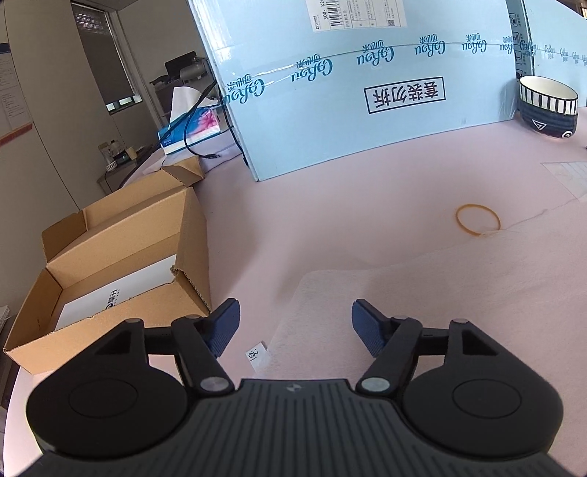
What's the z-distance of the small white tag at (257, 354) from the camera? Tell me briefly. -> Roughly 16.8cm from the viewpoint.
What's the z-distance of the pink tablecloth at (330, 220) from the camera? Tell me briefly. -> Roughly 25.9cm from the viewpoint.
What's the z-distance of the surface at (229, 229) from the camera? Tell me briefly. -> Roughly 29.9cm from the viewpoint.
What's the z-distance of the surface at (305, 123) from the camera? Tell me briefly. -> Roughly 33.3cm from the viewpoint.
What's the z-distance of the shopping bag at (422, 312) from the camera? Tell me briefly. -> Roughly 15.8cm from the viewpoint.
